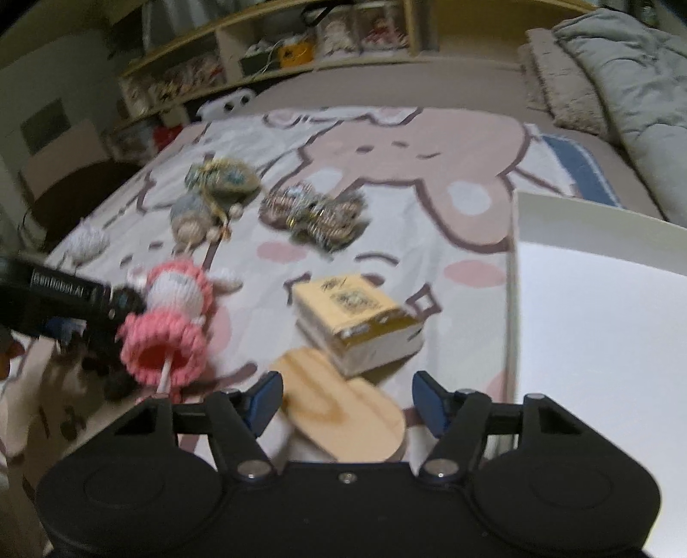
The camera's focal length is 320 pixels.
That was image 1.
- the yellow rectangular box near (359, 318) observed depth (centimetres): 18.1
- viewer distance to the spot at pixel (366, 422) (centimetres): 15.5
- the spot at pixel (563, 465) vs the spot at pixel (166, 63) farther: spot at pixel (166, 63)
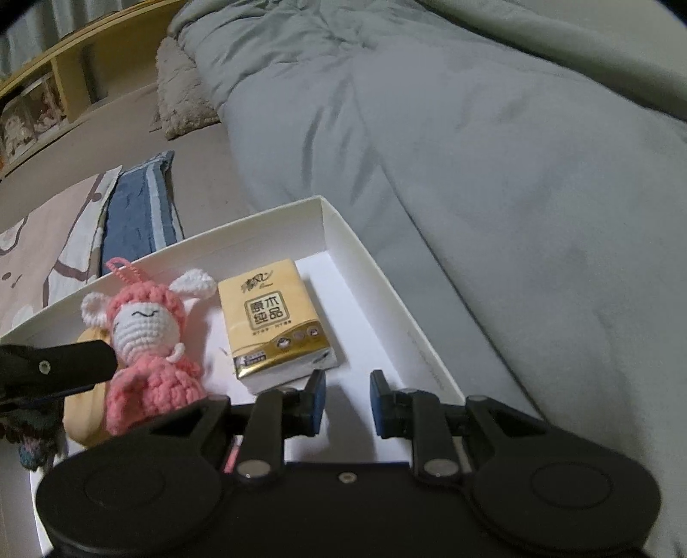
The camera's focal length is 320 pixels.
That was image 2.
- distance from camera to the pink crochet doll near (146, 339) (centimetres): 15.4
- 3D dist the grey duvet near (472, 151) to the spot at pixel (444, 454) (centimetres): 14.0
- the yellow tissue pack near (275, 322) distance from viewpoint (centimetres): 17.5
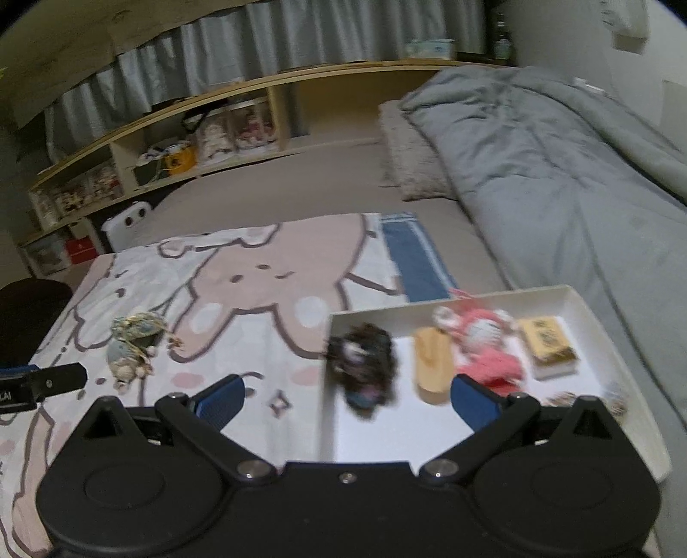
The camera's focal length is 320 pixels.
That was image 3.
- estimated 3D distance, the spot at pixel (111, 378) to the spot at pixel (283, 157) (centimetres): 92.6
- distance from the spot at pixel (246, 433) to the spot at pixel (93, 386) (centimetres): 28.7
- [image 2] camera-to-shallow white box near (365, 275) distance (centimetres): 18.5
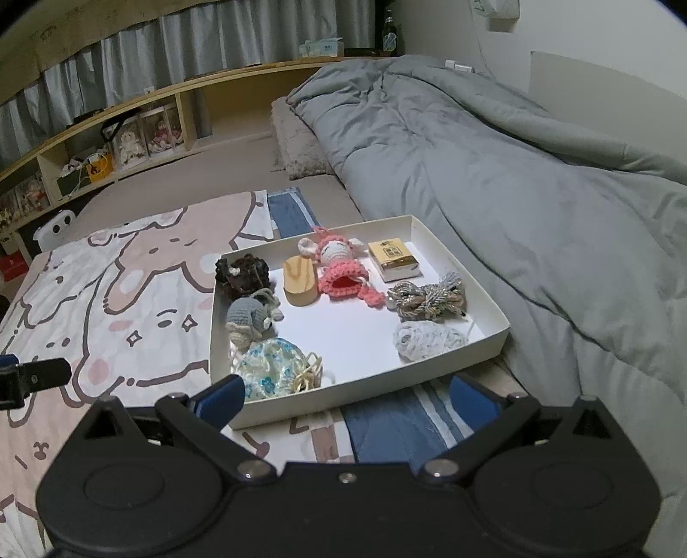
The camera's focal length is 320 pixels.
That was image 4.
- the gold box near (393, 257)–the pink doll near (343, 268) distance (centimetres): 8.6
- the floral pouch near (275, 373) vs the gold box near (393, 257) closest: floral pouch
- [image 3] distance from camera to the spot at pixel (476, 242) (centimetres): 57.1
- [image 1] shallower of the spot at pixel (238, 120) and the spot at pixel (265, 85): spot at pixel (238, 120)
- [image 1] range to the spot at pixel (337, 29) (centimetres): 83.3
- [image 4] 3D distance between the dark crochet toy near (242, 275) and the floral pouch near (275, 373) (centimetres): 14.4
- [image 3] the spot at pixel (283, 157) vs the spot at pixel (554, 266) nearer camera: spot at pixel (554, 266)
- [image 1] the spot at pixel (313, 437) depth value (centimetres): 15.2
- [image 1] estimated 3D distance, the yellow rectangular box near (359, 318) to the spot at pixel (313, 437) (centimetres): 7.1
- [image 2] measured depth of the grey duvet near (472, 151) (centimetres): 14.1
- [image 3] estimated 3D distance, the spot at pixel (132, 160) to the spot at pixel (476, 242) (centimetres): 136.6
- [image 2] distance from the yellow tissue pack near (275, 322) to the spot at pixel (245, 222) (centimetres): 7.7
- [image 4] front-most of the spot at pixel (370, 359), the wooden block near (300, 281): spot at pixel (370, 359)
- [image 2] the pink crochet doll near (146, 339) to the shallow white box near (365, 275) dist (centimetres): 13.3
